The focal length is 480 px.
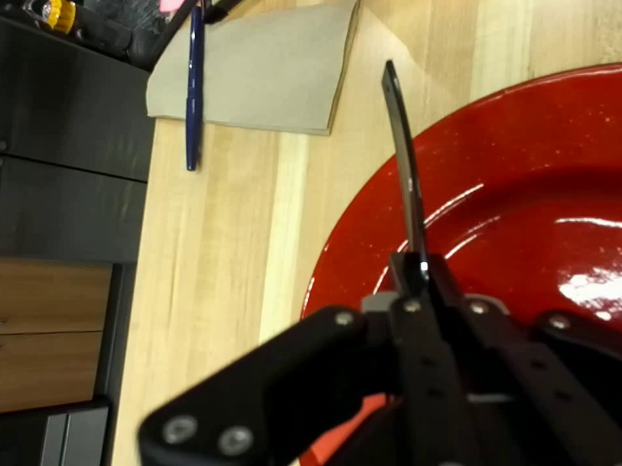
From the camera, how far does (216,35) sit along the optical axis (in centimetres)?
38.4

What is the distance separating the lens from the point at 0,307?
2078 millimetres

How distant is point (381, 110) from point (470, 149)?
0.077 meters

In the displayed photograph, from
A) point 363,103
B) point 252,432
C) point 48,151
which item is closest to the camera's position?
point 252,432

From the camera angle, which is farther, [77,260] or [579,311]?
[77,260]

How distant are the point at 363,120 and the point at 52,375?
7.942ft

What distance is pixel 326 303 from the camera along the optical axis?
0.791ft

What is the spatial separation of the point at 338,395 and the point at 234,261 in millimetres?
222

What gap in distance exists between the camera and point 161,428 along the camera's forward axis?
83 millimetres

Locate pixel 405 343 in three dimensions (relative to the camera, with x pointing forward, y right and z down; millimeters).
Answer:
(101, 20, 24)

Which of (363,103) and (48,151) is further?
(48,151)

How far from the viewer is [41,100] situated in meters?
2.080

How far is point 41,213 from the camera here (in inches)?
82.70

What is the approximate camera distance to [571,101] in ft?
0.562

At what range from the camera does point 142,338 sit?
405 mm

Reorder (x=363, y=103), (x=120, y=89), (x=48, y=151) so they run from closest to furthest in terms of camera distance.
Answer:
(x=363, y=103) → (x=48, y=151) → (x=120, y=89)

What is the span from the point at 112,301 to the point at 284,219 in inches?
93.22

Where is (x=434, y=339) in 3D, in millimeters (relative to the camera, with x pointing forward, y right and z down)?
(104, 27, 24)

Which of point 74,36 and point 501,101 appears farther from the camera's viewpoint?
point 74,36

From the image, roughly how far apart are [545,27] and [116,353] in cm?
259.8

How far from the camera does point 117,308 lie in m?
2.444

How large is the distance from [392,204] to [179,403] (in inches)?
6.13

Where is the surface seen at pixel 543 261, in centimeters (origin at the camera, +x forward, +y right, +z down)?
(18.9, 9.4, 1.1)
